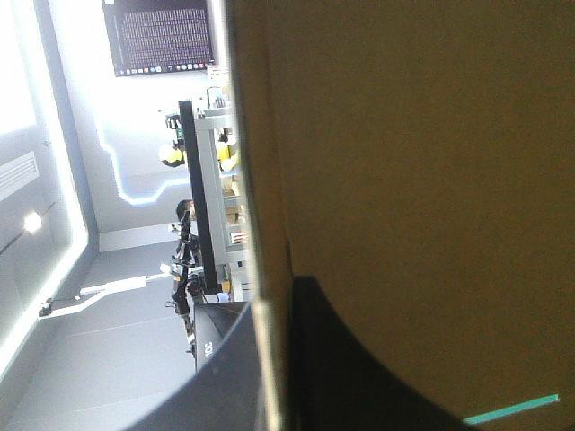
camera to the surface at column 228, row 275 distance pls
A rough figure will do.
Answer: 1.9 m.
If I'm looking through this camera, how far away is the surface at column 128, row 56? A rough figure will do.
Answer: 4.3 m, roughly.
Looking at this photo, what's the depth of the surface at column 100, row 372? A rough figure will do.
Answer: Somewhere near 3.1 m.
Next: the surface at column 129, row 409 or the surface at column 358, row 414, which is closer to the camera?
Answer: The surface at column 358, row 414 is nearer the lens.
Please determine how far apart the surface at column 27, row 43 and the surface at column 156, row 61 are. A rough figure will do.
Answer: Just about 1.1 m.
